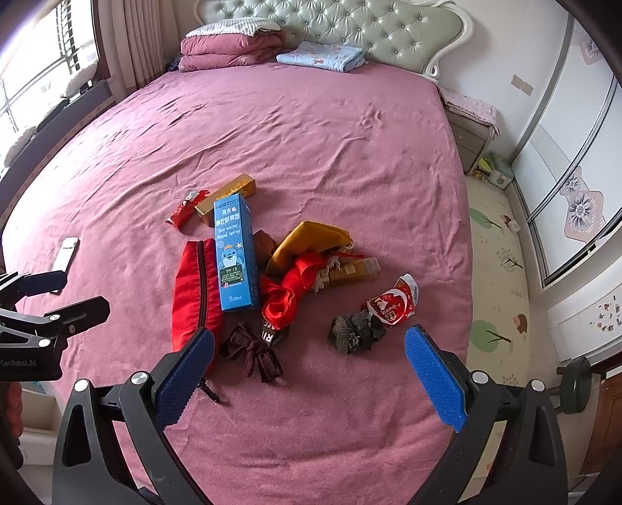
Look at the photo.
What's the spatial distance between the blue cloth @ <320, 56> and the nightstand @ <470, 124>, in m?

roughly 1.049 meters

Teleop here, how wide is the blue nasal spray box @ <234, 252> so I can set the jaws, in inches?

Looks like 2.2 inches.

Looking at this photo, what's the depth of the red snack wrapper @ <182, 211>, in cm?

About 41.3 centimeters from the camera.

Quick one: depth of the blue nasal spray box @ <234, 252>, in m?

Roughly 0.317 meters from the viewpoint.

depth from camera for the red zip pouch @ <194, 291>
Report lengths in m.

Estimated at 0.324 meters.

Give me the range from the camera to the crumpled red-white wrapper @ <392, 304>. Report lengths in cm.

Somewhere near 33.6 centimeters.

